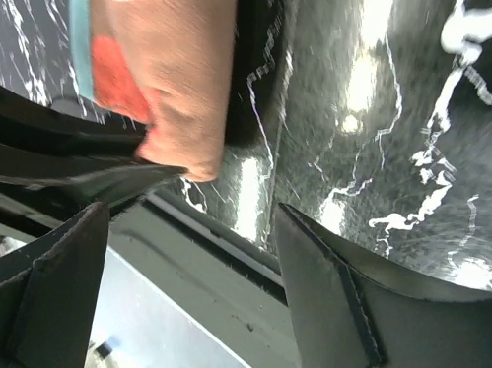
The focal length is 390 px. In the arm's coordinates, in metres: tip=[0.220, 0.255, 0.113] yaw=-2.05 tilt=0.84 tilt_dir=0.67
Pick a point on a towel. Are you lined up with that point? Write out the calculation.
Towel: pixel (153, 5)
Where the gripper would land if it went straight down: (323, 125)
Offset right in the picture ≈ -0.059 m
Offset up in the picture ≈ 0.063 m
Picture right, in the arm's axes = (cos(yaw), sin(yaw)) = (cos(-2.05), sin(-2.05)) = (-0.461, -0.887)
Picture up, in the arm's axes = (-sin(yaw), cos(yaw)) = (0.887, -0.461)
Move = offset right * picture right + offset up * picture up = -0.059 * (-0.461, -0.887) + 0.063 * (0.887, -0.461) = (0.083, 0.023) m
Goal = tip + move = (0.220, 0.255) + (0.083, 0.023) = (0.303, 0.278) m
Distance to move = sqrt(0.083^2 + 0.023^2) = 0.086 m
Lined up (within 0.02 m)? 0.086 >= 0.02, so no
